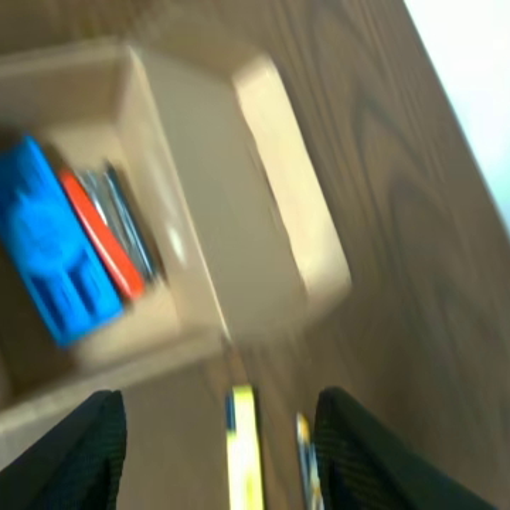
- Quick one: is the container near column 191, row 184 leftward of the tool tip? Answer yes or no.
= Yes.
- Relative to where the hand is now, is the yellow marker near column 242, row 454 left or right?
= right
- What's the along-axis gap between the gripper tips and the container near column 191, row 184? Give it in cm.
= 21.0
- How far must I push the gripper forward so the fingertips line up with the yellow marker near column 242, row 454? Give it in cm.
= 18.2
